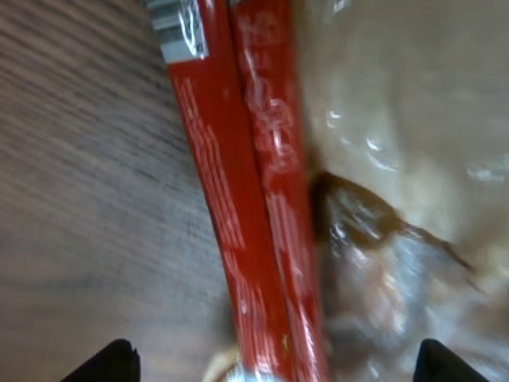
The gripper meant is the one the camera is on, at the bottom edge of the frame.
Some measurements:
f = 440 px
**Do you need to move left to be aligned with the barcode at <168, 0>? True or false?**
True

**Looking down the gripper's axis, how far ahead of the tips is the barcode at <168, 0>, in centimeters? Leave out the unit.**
1.6

